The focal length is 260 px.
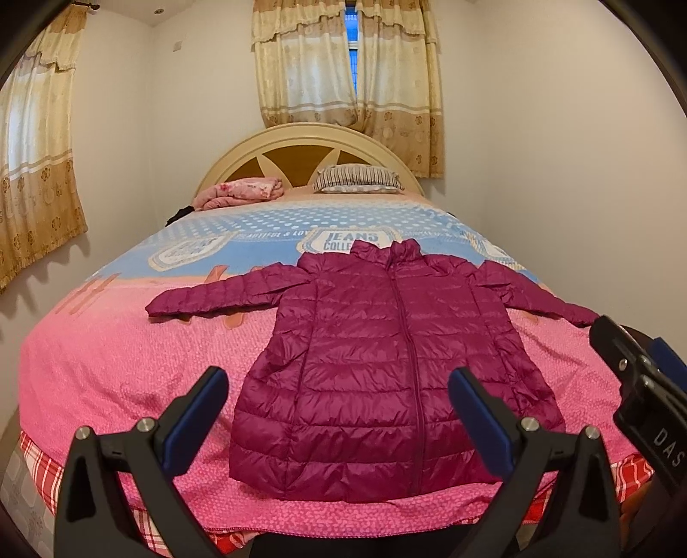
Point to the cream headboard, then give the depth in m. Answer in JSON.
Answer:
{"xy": [301, 137], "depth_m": 1.720}

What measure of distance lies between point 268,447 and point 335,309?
0.250m

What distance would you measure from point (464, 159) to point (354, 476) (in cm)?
230.6

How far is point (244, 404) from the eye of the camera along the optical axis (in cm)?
29.4

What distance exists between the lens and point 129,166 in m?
1.478

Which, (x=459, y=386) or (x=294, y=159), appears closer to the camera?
(x=459, y=386)

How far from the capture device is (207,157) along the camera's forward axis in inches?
70.14

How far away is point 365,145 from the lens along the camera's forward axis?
174.0 cm

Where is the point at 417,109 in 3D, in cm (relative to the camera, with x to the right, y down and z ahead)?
(63.2, -141.3, 159.1)

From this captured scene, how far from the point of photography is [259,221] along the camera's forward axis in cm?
106.3

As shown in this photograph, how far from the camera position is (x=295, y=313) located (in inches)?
17.16

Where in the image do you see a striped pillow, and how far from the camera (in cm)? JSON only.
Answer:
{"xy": [359, 179], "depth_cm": 162.2}

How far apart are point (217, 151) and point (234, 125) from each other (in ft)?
0.828

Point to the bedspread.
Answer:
[107, 369]

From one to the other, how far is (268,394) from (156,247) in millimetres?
931

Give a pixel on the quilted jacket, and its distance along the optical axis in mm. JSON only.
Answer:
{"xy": [378, 378], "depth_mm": 327}

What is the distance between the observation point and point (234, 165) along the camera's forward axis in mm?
1805

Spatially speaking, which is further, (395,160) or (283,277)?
(395,160)

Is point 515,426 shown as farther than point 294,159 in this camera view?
No

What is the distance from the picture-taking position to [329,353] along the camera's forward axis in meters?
0.359

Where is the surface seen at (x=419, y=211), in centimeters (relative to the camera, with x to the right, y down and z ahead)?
(40.1, -39.1, 117.0)
